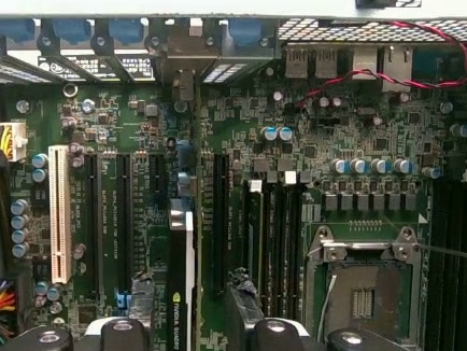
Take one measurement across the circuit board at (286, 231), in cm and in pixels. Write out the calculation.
Real size: about 26.8 cm
Opposite edges: (21, 252), (430, 221)
Size in pixels = sqrt((430 - 21)^2 + (252 - 221)^2) = 410 px
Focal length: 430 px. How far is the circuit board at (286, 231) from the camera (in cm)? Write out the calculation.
Distance = focal length * real size / size in pixels = 430 * 26.8 / 410 = 28.1 cm
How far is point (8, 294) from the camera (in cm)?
25.1
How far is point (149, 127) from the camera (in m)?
0.270
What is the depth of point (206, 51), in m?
0.160
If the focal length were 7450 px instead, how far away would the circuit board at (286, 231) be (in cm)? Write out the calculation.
Distance = focal length * real size / size in pixels = 7450 * 26.8 / 410 = 487.0 cm
